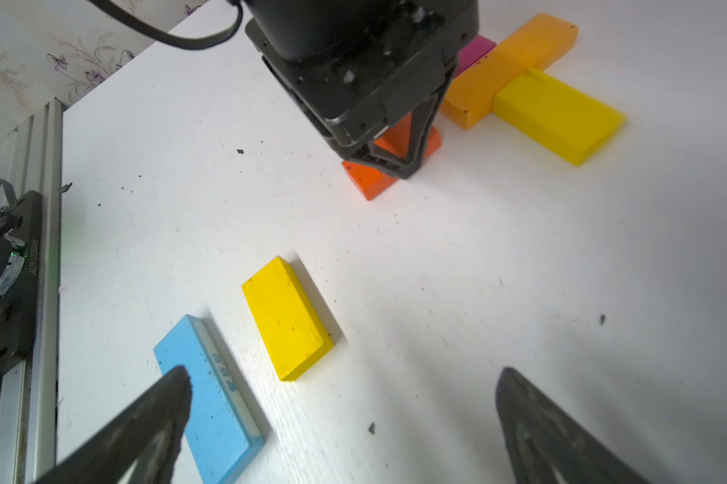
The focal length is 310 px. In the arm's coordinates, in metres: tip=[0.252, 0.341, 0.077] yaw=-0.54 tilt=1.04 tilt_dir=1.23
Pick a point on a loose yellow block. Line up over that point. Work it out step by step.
Loose yellow block: pixel (284, 317)
Spot straight below the gripper: (382, 394)
Offset right in the image: about -0.050 m
Offset up in the image: about 0.035 m
Image right, in the arm's axes = (cos(yaw), sin(yaw)) = (cos(-0.54), sin(-0.54)) = (0.858, -0.514)
Image up, in the arm's axes = (-sin(yaw), cos(yaw)) = (0.514, 0.858)
Move = offset right * image right + offset up * image up = -0.050 * (0.858, -0.514) + 0.035 * (0.514, 0.858) = (-0.025, 0.056) m
New position = tip + move = (0.252, 0.341) + (-0.025, 0.056) = (0.227, 0.397) m
Length of the move = sqrt((-0.025)^2 + 0.056^2) = 0.061 m
Lined up before the move (within 0.02 m)? 0.061 >= 0.02, so no
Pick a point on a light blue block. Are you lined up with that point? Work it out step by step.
Light blue block: pixel (205, 392)
Spot straight below the gripper: (382, 394)
Offset right in the image: about -0.096 m
Offset up in the image: about 0.001 m
Image right, in the arm's axes = (cos(yaw), sin(yaw)) = (cos(-0.54), sin(-0.54)) = (0.858, -0.514)
Image up, in the arm's axes = (-sin(yaw), cos(yaw)) = (0.514, 0.858)
Move = offset right * image right + offset up * image up = -0.096 * (0.858, -0.514) + 0.001 * (0.514, 0.858) = (-0.082, 0.050) m
New position = tip + move = (0.252, 0.341) + (-0.082, 0.050) = (0.170, 0.391) m
Length of the move = sqrt((-0.082)^2 + 0.050^2) = 0.096 m
Lined up (within 0.02 m)? 0.096 >= 0.02, so no
